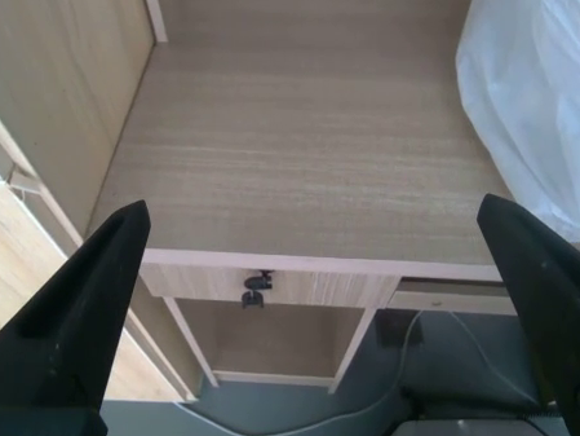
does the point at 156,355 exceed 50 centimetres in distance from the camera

Yep

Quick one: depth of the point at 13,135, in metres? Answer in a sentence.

Along the camera's viewing axis, the point at 13,135 is 0.275 metres out.

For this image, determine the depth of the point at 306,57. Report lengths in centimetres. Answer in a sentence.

The distance between the lens and the point at 306,57 is 54.9 centimetres.

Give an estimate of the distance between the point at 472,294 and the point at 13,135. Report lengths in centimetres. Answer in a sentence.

The Euclidean distance from the point at 472,294 to the point at 13,135 measures 44.5 centimetres.

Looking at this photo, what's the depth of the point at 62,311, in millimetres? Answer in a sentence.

Along the camera's viewing axis, the point at 62,311 is 85 millimetres out.

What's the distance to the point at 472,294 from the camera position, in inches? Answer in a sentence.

The camera is separated from the point at 472,294 by 18.4 inches.

